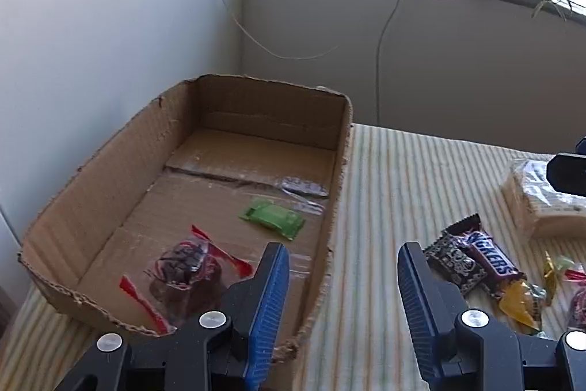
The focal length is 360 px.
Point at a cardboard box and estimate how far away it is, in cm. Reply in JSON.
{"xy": [217, 143], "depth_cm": 34.0}
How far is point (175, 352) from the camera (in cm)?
6.3
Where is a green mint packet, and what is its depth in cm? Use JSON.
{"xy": [265, 213], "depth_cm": 26.8}
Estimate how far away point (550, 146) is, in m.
0.806
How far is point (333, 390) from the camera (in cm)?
16.8
